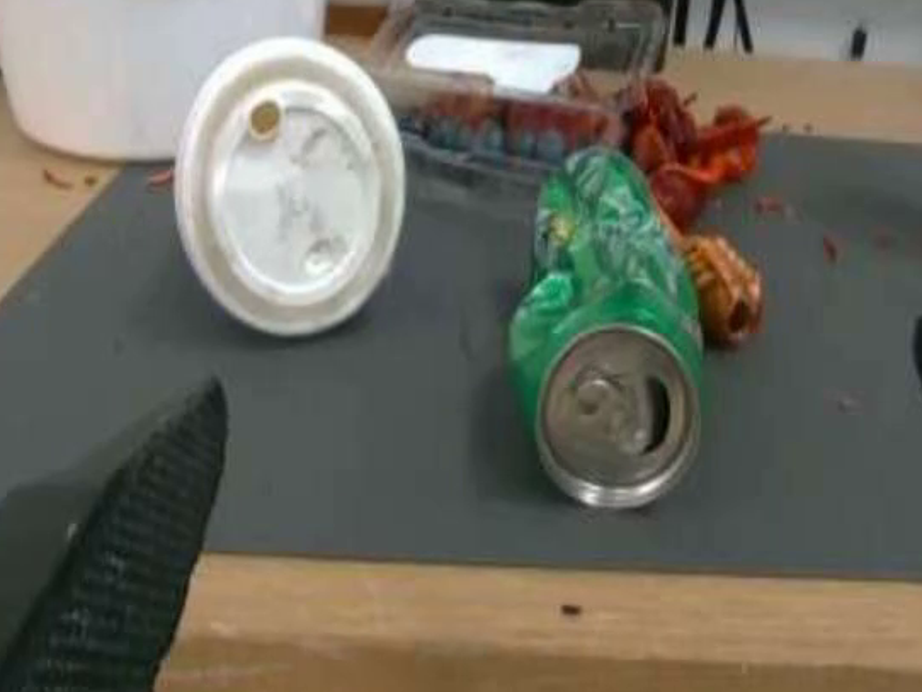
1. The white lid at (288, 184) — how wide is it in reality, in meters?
0.091 meters
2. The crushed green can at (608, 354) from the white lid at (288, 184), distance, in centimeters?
14.2 centimeters
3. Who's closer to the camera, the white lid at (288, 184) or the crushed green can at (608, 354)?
The crushed green can
